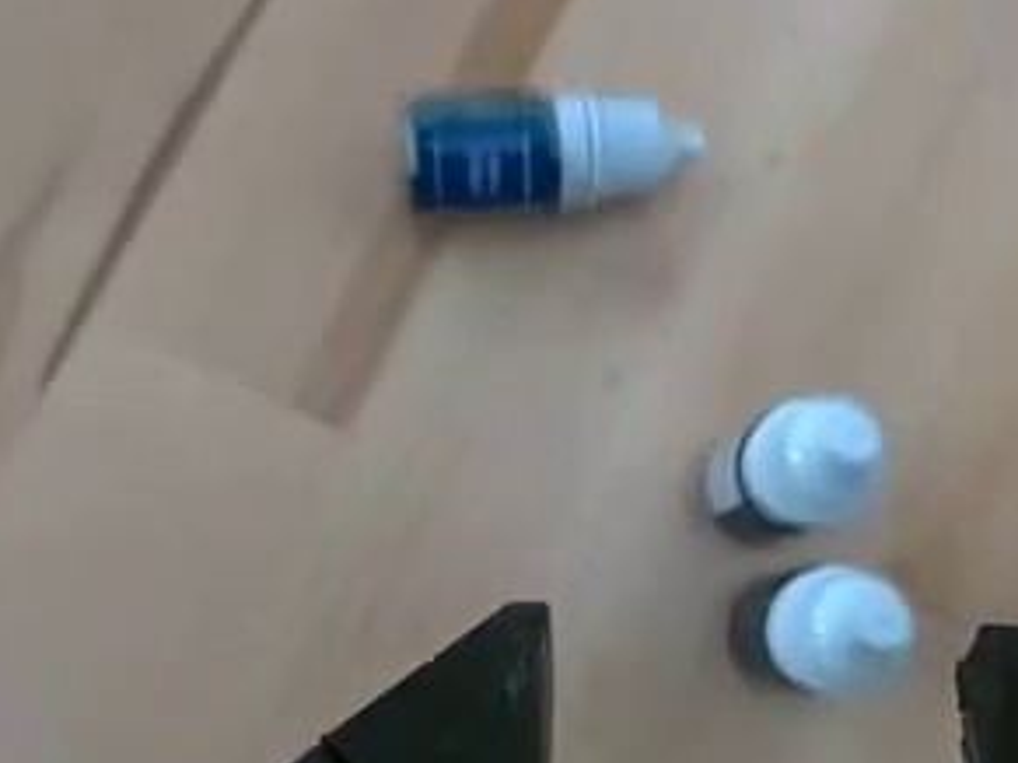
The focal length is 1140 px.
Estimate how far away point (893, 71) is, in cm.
20.7
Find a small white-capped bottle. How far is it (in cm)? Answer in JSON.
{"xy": [792, 474], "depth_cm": 15.5}
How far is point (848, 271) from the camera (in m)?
0.199
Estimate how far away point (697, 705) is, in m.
0.183
